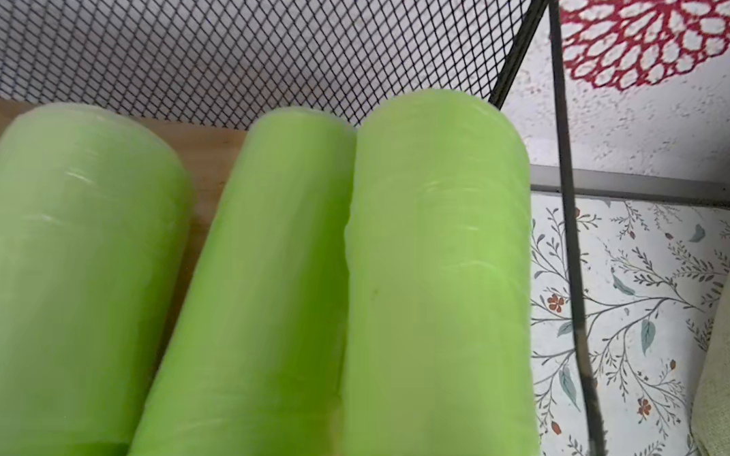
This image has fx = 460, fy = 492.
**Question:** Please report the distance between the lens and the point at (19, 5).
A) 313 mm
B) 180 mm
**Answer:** A) 313 mm

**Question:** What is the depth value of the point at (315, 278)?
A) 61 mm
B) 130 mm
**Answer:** B) 130 mm

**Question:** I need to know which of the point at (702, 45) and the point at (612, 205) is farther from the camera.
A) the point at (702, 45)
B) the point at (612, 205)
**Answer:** B) the point at (612, 205)

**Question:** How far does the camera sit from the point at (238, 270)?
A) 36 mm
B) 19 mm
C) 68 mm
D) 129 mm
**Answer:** D) 129 mm

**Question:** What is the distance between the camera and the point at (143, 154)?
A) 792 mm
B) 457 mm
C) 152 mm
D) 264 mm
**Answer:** C) 152 mm

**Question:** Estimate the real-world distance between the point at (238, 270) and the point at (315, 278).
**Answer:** 19 mm

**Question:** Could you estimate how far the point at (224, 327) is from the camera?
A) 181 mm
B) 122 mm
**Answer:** B) 122 mm

